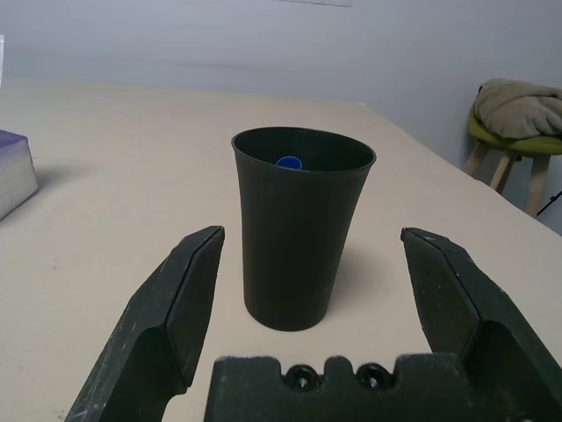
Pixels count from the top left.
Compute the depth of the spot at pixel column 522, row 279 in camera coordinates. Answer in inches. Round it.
12
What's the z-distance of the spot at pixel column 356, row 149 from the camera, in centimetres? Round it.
22
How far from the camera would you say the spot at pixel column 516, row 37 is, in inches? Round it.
52
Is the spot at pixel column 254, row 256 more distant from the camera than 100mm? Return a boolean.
true
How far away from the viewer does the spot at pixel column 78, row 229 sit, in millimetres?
310
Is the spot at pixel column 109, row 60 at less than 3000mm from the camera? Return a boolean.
true
